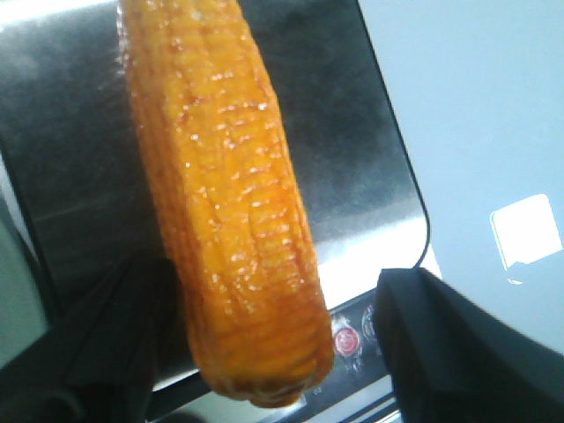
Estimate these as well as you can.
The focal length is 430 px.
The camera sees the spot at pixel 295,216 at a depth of 11.4 centimeters.
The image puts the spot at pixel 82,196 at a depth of 13.3 centimeters.
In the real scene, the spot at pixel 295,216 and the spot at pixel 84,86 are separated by 7.9 centimeters, point to point.
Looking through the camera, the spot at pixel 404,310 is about 9.1 centimeters away.
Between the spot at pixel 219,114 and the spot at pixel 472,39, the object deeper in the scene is the spot at pixel 472,39.
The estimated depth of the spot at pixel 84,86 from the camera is 13.6 centimeters.
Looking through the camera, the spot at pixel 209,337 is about 10.6 centimeters away.
